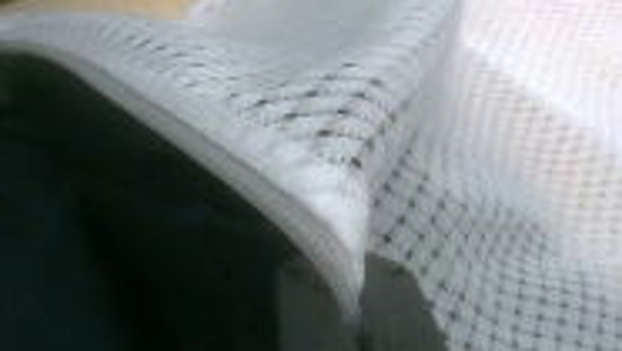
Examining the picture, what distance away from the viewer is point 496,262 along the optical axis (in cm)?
24.5

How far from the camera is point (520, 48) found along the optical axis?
0.342 metres

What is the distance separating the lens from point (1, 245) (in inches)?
6.39

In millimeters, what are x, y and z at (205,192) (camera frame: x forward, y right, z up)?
(145, -21, -4)

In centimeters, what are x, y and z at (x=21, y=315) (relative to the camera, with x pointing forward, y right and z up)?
(15.4, -6.4, -3.1)

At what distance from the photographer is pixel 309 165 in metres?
0.118

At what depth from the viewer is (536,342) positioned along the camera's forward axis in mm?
236

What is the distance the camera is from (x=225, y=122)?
4.96 inches

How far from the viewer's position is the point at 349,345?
0.085 metres

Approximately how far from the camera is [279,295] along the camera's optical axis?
0.314ft

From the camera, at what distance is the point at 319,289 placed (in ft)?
0.327
